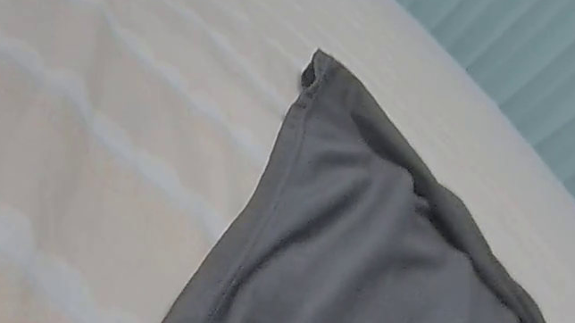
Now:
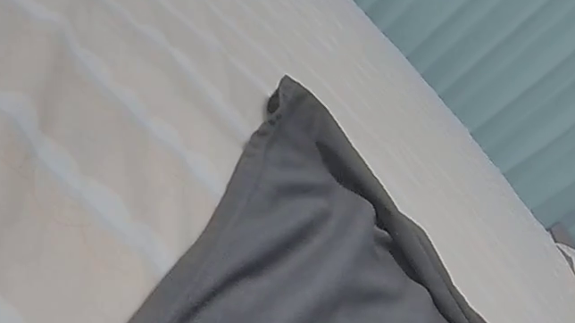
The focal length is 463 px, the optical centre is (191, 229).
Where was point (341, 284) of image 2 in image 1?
[387, 248]
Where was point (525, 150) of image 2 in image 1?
[553, 123]
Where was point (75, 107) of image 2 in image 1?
[121, 83]
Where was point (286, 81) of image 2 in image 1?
[319, 55]
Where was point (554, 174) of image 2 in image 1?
out of view
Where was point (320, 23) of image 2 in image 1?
[344, 1]
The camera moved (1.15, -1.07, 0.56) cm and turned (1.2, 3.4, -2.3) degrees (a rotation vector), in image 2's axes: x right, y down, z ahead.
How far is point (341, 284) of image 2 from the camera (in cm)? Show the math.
Match in image 1: (387, 248)
Lens distortion: too large to triangulate
Depth ≈ 26.7 cm
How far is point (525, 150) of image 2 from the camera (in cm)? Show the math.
Match in image 1: (553, 123)
Lens distortion: too large to triangulate
Depth ≈ 144.4 cm
